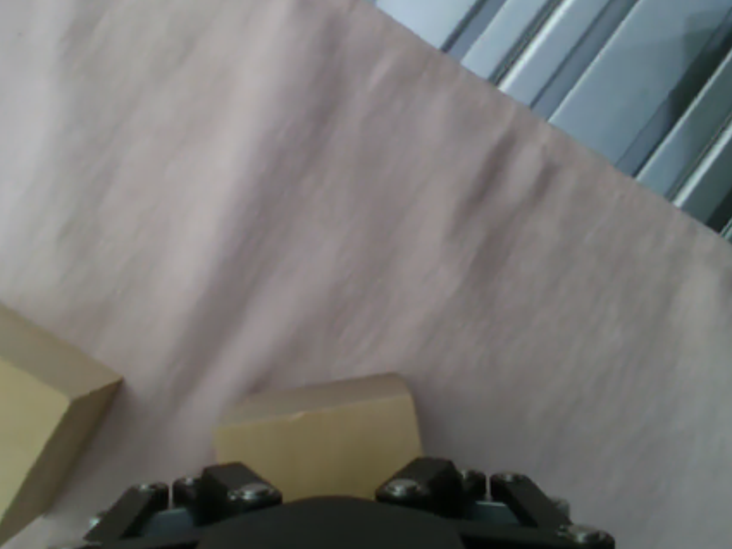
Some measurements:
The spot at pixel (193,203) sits 11 inches from the camera.
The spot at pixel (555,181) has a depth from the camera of 12 inches.
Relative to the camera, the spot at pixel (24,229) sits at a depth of 11 inches.
